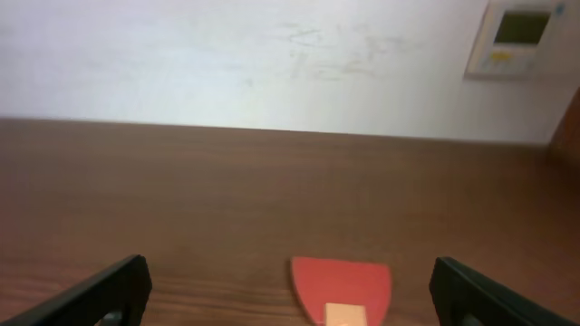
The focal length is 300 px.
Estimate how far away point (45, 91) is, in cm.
60.0
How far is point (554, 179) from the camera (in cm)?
50.2
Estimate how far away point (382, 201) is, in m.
0.42
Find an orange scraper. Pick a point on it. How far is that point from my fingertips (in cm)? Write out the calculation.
Where the fingertips would meet: at (286, 270), depth ≈ 9.5 cm
Orange scraper: at (343, 288), depth ≈ 27.5 cm
Forward = object depth − fingertip depth = 27.5 − 9.5 = 18.0 cm
Right of the fingertips ≈ 5.2 cm
Down from the fingertips ≈ 8.4 cm
Distance = √(forward² + right² + down²) = √(18.0² + 5.2² + 8.4²) = 20.5 cm
